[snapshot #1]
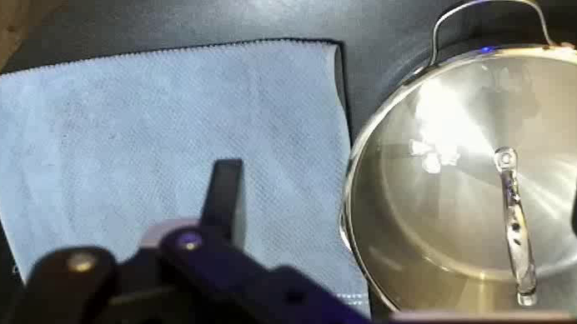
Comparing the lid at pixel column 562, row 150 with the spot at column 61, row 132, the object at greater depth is the spot at column 61, row 132.
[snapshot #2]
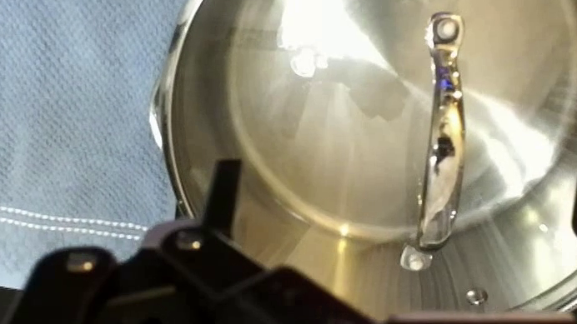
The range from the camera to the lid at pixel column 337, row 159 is sixteen inches.
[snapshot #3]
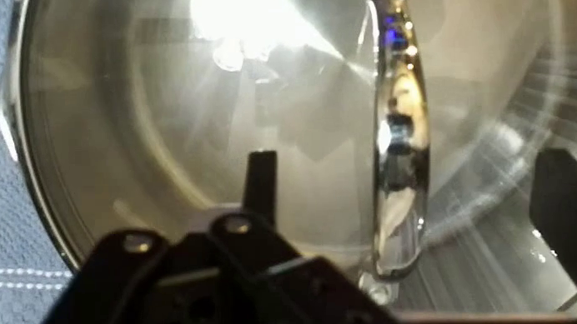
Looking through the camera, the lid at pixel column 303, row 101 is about thirteen inches away.
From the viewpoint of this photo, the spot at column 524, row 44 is twelve inches away.
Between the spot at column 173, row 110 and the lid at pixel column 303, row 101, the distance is three inches.
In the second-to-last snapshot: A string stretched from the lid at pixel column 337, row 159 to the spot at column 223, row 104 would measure three inches.
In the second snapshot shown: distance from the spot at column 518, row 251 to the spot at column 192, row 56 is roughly nine inches
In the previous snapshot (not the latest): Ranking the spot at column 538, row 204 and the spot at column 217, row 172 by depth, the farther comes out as the spot at column 538, row 204.
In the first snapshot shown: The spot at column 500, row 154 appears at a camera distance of sixteen inches.
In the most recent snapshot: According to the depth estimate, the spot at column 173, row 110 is thirteen inches from the camera.
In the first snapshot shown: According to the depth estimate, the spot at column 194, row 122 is twenty-four inches from the camera.
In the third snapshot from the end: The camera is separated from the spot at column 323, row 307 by four inches.
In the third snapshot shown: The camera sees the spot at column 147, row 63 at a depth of twelve inches.
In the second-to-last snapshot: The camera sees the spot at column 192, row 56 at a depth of twelve inches.
